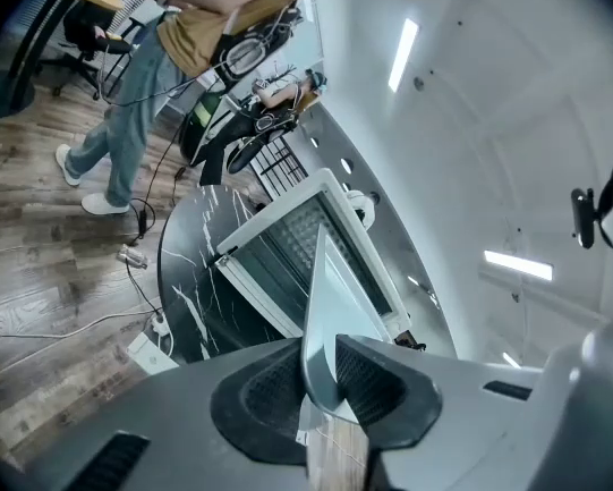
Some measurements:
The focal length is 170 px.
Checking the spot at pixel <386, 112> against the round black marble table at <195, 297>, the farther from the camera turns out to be the spot at pixel <386, 112>.
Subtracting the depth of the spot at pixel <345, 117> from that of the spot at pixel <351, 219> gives -2.88 m.
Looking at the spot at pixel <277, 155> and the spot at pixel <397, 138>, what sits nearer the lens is the spot at pixel <397, 138>.
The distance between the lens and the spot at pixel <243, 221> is 0.52 m.
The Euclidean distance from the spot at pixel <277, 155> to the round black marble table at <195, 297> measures 4.26 m.
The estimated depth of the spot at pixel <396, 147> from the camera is 2.98 m.
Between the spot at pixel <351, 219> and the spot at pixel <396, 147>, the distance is 3.75 m.
